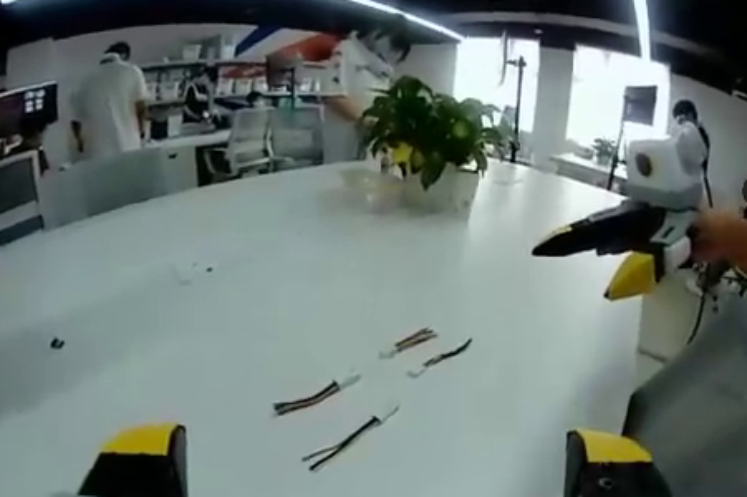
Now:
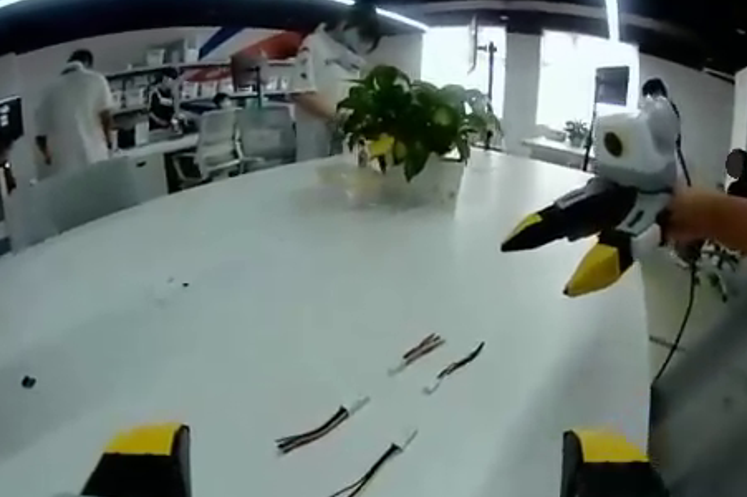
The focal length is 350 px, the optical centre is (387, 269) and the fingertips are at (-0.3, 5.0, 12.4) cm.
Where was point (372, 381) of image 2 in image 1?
[363, 362]
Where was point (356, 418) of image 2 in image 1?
[346, 392]
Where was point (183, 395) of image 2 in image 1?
[193, 363]
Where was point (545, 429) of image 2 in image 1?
[521, 421]
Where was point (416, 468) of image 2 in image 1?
[395, 440]
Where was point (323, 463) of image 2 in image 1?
[310, 426]
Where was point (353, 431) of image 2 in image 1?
[341, 402]
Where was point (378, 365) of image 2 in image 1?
[370, 349]
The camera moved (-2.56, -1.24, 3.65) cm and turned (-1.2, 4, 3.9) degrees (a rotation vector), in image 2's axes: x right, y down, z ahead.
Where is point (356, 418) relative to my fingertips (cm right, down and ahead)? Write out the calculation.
Match in image 1: (346, 392)
Lens distortion: too large to triangulate
Estimated depth ≈ 27.2 cm
Right of the camera ≈ -2.5 cm
Down from the camera ≈ 12.4 cm
Offset = (right, down, depth) − fingertips = (-2.5, 12.4, 27.2) − (-0.3, 5.0, 12.4) = (-2.2, 7.4, 14.8) cm
Is that point where the fingertips would close? no
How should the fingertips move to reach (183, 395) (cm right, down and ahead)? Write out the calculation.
Match in image 1: (193, 363)
Lens distortion: too large to triangulate
Estimated depth ≈ 27.2 cm
Right of the camera ≈ -19.1 cm
Down from the camera ≈ 11.8 cm
Offset = (right, down, depth) − fingertips = (-19.1, 11.8, 27.2) − (-0.3, 5.0, 12.4) = (-18.8, 6.8, 14.8) cm
Is that point where the fingertips would close? no
